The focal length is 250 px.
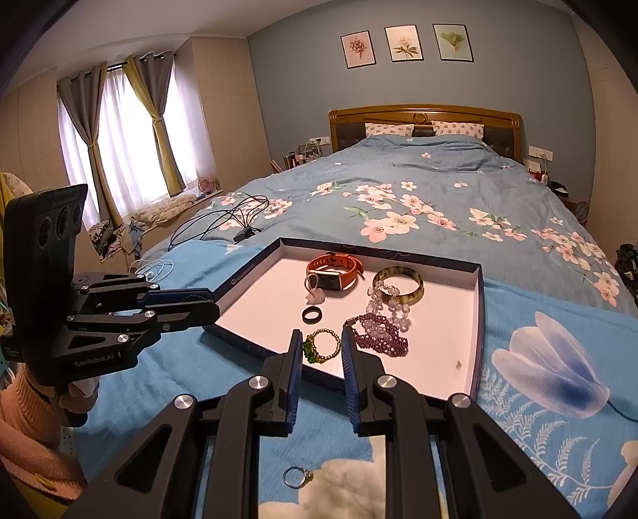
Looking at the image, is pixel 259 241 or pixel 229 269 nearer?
pixel 229 269

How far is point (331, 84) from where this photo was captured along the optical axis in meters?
1.887

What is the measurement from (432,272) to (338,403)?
0.192m

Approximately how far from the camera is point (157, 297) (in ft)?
0.491

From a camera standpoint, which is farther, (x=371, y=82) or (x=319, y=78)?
(x=319, y=78)

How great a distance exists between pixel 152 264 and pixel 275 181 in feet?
3.106

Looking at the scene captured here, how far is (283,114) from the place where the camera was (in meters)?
2.343

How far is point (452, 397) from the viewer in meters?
0.066

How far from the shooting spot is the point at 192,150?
7.287 feet

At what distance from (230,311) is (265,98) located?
9.834ft

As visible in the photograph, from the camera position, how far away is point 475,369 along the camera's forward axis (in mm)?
159

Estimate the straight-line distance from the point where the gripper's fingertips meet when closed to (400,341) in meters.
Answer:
0.118

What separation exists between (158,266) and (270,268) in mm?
295

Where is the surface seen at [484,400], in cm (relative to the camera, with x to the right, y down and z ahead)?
(13.7, 10.4, 15.2)

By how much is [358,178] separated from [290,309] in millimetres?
742

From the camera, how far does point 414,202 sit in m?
0.725

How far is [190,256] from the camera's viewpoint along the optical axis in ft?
1.524

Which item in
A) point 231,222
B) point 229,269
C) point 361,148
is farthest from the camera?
point 361,148

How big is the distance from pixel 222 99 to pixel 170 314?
2.819m

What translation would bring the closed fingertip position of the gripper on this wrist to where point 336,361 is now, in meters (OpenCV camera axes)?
(0.014, 0.042, 0.089)

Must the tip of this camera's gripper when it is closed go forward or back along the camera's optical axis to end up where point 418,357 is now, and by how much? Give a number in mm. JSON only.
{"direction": "forward", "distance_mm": 76}

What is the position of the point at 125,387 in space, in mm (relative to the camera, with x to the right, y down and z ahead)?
(-237, 134, 204)

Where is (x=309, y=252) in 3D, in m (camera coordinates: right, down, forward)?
(-0.016, -0.037, 0.368)

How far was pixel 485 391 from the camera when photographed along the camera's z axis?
0.159 m

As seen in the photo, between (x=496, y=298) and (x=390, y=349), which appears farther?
(x=496, y=298)

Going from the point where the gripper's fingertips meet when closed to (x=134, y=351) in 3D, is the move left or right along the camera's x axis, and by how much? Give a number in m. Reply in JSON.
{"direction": "left", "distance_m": 0.104}

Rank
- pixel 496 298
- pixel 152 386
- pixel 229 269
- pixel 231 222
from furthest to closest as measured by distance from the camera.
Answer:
pixel 231 222, pixel 229 269, pixel 496 298, pixel 152 386
